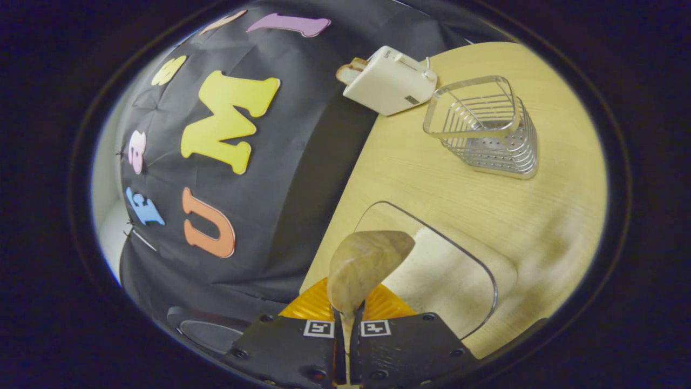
Question: Pick the nearer of the wooden spoon at (367,262) and the white toaster at (388,81).
Answer: The wooden spoon.

Question: Pick the nearer of the spot at (273,212) and the spot at (277,164).
Answer: The spot at (277,164).

Question: Pick the nearer of the spot at (471,201) and the spot at (366,271).
Answer: The spot at (366,271).

Question: Pick the nearer of the spot at (252,250) and the spot at (315,307).
Answer: The spot at (315,307).

Question: How far away does the spot at (417,83) sit from the point where this was shot?
Answer: The spot at (417,83) sits about 0.267 m away.

Question: Any idea how far the white toaster at (388,81) is from the spot at (315,307)?
Answer: About 0.434 m, straight-line.

